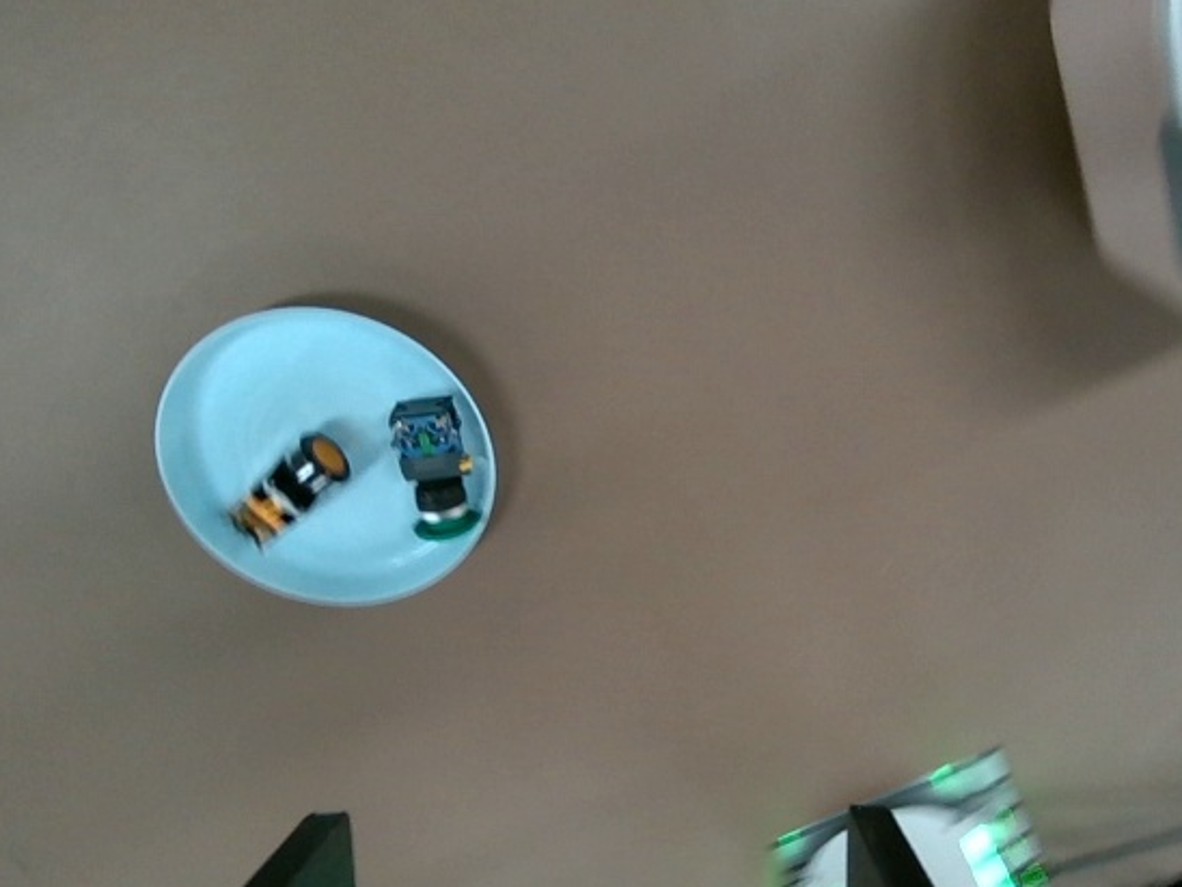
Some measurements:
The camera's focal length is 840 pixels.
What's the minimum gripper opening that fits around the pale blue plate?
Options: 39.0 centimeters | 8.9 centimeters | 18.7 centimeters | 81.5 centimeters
18.7 centimeters
